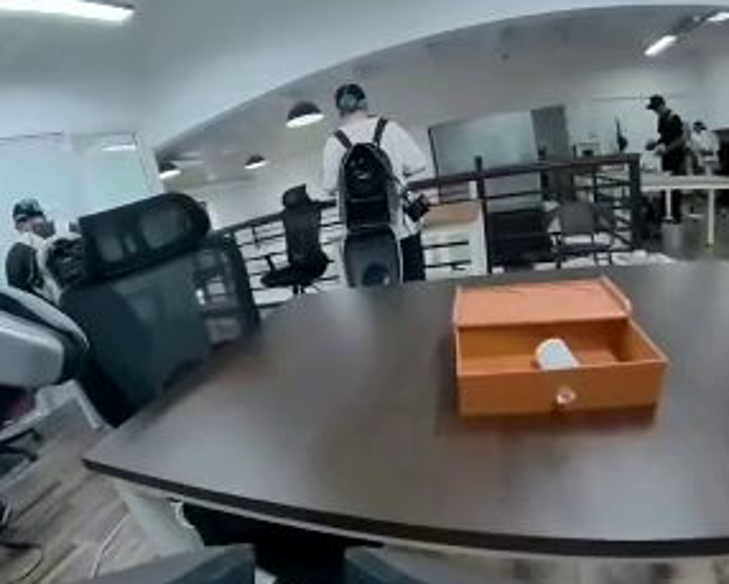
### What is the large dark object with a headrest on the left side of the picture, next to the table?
It is a dark office chair with a mesh back.

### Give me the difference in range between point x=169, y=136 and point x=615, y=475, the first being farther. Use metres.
Roughly 3.702 meters

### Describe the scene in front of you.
You are looking across a dark tabletop in a bright office with white walls. An open orange box with a white cylindrical object inside sits on the table. Office chairs, a dark railing and several people wearing caps are visible beyond it.

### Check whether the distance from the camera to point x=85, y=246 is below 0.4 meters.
Nope

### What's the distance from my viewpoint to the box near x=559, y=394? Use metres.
Roughly 0.423 meters

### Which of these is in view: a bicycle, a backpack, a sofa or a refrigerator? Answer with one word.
Backpack

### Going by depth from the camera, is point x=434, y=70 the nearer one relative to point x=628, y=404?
Nope

